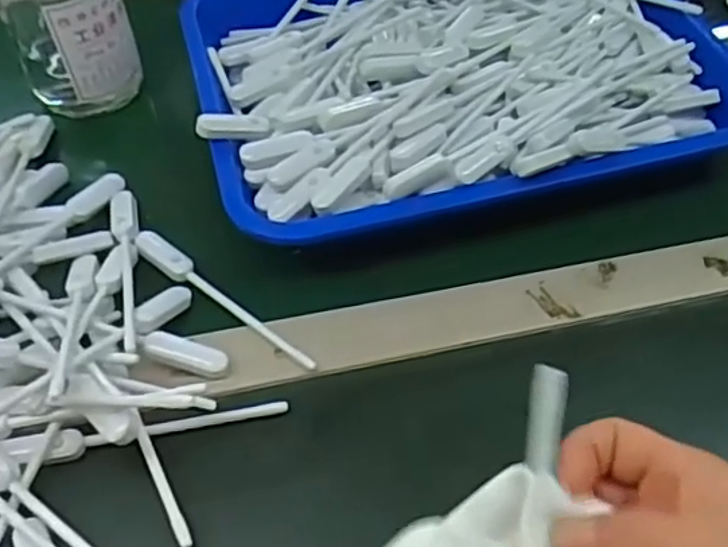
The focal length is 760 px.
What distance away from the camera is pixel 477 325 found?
0.429m

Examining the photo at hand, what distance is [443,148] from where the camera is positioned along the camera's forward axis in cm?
45.8

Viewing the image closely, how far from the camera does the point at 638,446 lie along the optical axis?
284mm

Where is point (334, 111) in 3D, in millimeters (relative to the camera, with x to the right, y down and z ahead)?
(-18, -100, 465)

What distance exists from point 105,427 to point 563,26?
41.3 cm

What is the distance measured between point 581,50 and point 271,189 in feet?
0.829

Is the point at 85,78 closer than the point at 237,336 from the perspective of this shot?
No

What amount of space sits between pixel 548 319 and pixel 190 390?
0.199 m

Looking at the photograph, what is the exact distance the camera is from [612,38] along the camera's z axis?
1.810ft

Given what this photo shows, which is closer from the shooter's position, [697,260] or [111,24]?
[697,260]

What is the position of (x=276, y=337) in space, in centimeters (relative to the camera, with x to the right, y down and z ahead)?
(-4.8, 3.5, 42.4)

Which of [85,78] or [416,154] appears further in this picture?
[85,78]

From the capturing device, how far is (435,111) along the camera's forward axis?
466 millimetres

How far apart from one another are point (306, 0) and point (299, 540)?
40.1 centimetres

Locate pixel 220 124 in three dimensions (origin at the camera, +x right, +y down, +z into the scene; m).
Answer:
(-0.087, -0.091, 0.466)

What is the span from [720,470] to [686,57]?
367 mm

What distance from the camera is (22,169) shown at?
493mm

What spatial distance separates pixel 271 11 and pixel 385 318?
0.914ft

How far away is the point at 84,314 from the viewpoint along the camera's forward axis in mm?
400

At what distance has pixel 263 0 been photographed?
1.883 feet

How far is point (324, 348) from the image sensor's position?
1.375 feet
